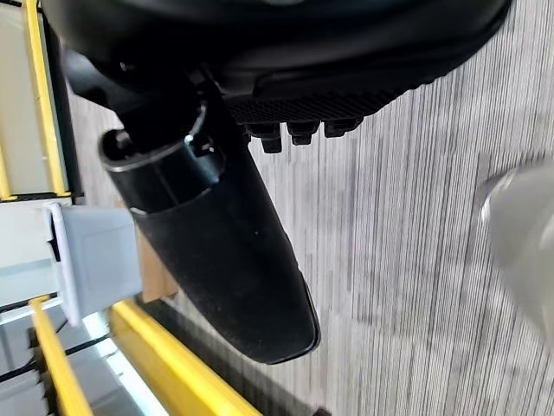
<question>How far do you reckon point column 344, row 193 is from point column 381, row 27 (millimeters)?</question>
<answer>They're about 683 millimeters apart.</answer>
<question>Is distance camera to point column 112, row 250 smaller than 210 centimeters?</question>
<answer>Yes.</answer>
